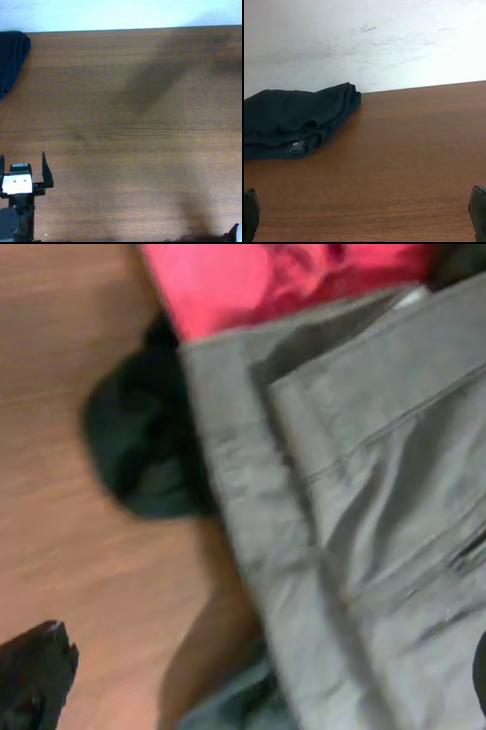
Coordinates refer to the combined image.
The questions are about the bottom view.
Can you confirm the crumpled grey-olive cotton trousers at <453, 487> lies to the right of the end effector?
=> yes
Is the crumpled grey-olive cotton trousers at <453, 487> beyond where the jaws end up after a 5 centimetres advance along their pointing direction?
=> yes
